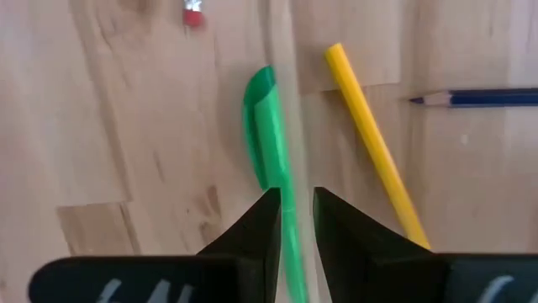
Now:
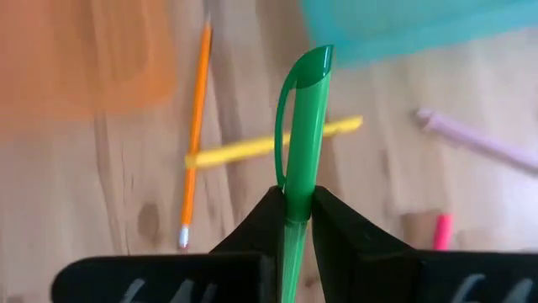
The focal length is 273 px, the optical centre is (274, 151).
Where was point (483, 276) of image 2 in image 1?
on the gripper
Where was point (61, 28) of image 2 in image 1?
out of view
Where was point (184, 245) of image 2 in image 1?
[195, 12]
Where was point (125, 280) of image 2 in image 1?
on the gripper
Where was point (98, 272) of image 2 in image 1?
on the gripper
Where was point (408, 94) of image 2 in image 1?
out of view
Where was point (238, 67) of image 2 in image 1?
out of view
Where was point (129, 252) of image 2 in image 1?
[102, 27]
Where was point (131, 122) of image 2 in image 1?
out of view
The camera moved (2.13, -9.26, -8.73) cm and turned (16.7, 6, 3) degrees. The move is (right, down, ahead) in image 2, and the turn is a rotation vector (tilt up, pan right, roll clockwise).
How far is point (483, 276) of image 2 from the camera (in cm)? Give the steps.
In image 1: it moves with the camera, so can't triangulate
Depth by eye: about 3.5 cm
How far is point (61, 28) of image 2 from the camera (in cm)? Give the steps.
In image 1: out of view, so can't triangulate
Depth by eye: about 21.7 cm
